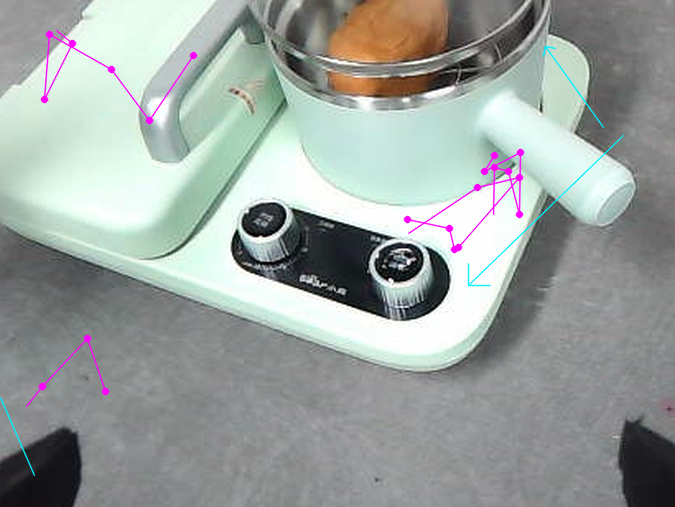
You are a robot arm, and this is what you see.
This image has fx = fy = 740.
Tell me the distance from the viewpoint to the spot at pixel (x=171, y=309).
About 492 mm
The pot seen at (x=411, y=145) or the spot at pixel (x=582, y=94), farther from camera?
The spot at pixel (x=582, y=94)
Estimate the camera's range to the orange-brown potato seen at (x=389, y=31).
About 403 mm
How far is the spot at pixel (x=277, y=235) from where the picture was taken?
About 415 mm
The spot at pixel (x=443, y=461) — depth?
About 400 mm
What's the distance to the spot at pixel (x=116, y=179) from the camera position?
About 442 mm
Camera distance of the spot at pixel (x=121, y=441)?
About 441 mm
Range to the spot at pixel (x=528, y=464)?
About 392 mm
